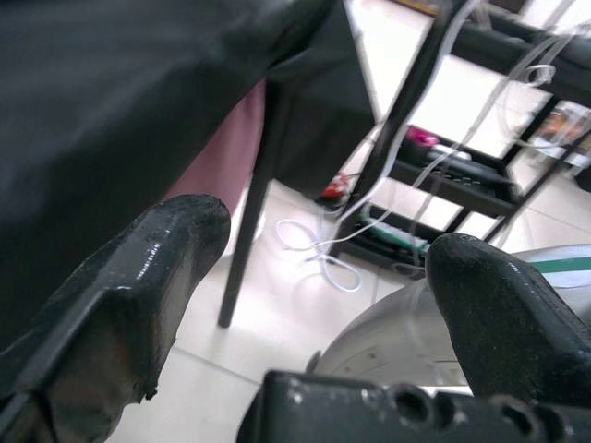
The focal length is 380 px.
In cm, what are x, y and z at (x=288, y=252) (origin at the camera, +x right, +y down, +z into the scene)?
(-2.8, 8.1, 101.8)

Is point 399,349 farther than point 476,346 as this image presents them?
Yes

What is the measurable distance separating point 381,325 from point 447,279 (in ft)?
0.905

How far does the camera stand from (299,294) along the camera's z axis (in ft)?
3.046

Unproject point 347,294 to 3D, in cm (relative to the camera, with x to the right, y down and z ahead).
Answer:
(12.2, 18.1, 93.9)

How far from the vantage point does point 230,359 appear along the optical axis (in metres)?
0.806

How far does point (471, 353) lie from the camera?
3.26 inches

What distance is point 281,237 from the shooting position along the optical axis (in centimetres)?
105.8

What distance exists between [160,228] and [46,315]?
0.023 metres

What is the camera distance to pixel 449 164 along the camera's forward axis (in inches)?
34.28

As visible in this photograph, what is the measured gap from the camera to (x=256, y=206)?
21.26 inches

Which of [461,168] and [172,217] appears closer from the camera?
[172,217]

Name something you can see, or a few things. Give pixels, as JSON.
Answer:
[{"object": "dark stand leg", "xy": [249, 231]}]

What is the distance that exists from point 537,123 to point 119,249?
101.8cm

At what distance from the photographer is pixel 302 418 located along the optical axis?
44mm

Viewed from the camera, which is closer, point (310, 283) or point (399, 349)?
point (399, 349)

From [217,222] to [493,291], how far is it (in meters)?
0.063

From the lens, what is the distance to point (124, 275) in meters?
0.060
